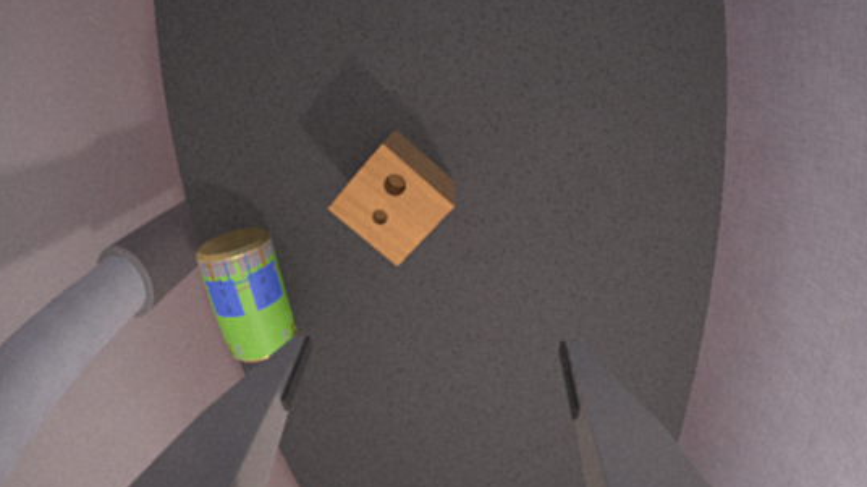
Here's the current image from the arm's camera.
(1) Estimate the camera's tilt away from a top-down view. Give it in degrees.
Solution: 22°
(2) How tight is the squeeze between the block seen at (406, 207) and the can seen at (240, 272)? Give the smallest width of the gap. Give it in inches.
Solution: 3 inches
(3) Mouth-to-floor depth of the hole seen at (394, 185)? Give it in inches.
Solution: 1 inch
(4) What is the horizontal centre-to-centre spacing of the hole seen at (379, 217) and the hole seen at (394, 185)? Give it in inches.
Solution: 1 inch
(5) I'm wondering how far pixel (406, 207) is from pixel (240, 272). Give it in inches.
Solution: 6 inches
